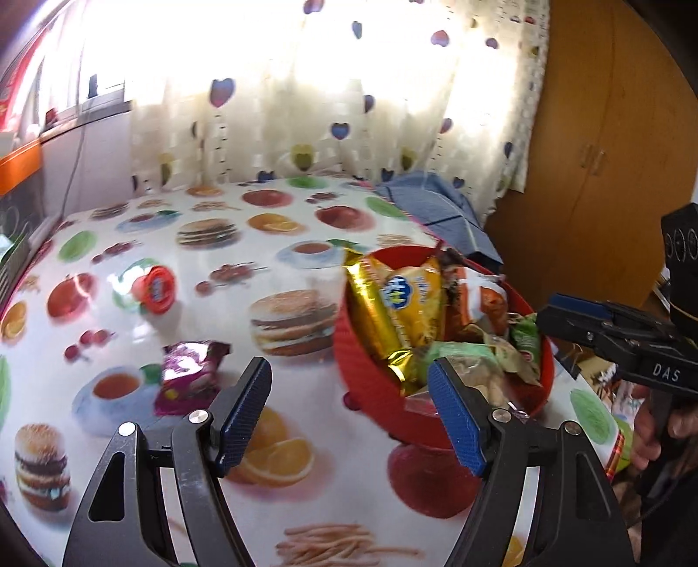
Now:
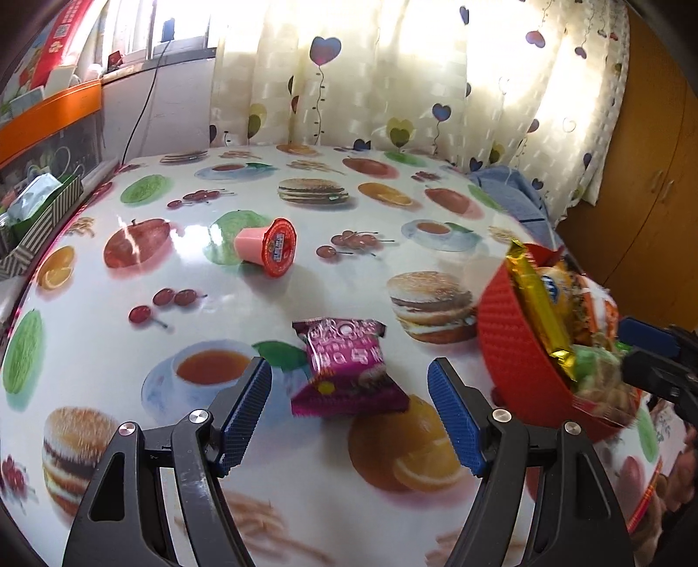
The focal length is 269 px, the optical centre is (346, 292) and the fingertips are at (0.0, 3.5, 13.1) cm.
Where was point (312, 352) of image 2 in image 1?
[164, 368]
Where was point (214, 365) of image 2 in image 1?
[116, 384]
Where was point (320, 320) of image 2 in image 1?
[177, 344]
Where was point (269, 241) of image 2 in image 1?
[148, 286]
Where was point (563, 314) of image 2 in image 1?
[414, 312]
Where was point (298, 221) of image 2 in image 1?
[187, 262]
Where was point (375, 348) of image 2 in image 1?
[206, 362]
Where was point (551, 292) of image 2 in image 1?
[401, 292]
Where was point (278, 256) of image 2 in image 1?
[158, 297]
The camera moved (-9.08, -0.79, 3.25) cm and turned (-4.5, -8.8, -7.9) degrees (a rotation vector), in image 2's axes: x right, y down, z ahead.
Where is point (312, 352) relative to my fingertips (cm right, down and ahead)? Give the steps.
Same point in image 1: (164, 368)
Lens distortion: too large to triangulate
Depth ≈ 14.2 cm
Right of the camera = (x - centre x) · depth / focal length = (312 - 346) · 14.2 / 269 = -1.8 cm
Down from the camera = (y - centre y) · depth / focal length = (352 - 292) · 14.2 / 269 = 3.2 cm
From the fingertips = (right, down, depth) - fingertips = (-1.8, 3.2, 14.2) - (0.0, 3.5, 13.1) = (-1.8, -0.3, 1.1) cm
Between the fingers? maybe
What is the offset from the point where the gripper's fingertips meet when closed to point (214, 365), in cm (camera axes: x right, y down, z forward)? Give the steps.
Same point in image 1: (116, 384)
Lens distortion: too large to triangulate
Depth ≈ 15.3 cm
Right of the camera ≈ -8.5 cm
Down from the camera ≈ 4.6 cm
From the fingertips = (right, down, depth) - fingertips = (-8.5, 4.6, 15.3) - (0.0, 3.5, 13.1) = (-8.5, 1.1, 2.2) cm
Between the fingers? no
